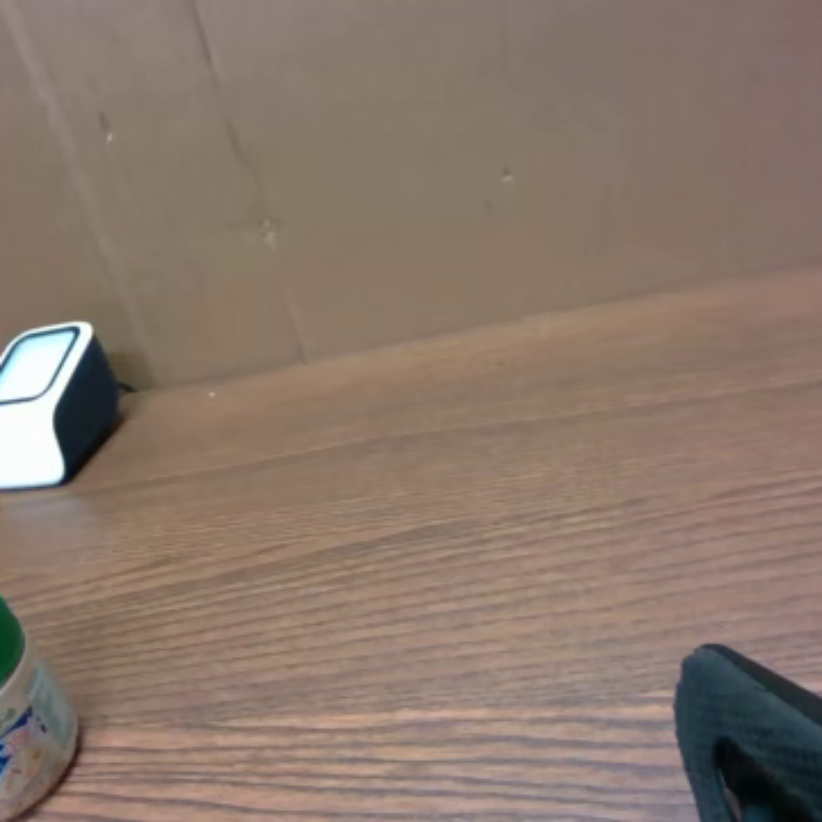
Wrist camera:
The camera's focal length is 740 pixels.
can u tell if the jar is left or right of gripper left
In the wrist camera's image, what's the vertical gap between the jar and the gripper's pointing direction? 15.6 cm down
